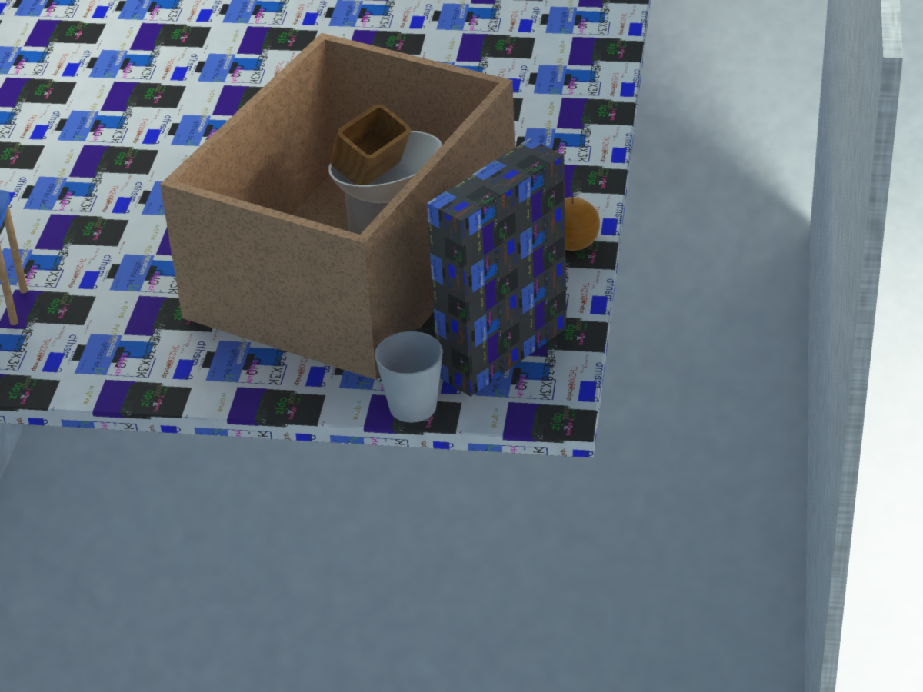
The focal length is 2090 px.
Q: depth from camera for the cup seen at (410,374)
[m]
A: ~2.55 metres
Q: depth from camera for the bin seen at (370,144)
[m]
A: ~2.84 metres
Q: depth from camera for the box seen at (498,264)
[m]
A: ~2.57 metres
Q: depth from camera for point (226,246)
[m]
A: ~2.67 metres
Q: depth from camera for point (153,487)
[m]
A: ~3.70 metres
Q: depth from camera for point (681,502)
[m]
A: ~3.62 metres
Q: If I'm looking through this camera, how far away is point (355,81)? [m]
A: ~2.93 metres
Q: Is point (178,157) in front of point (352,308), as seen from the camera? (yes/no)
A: no
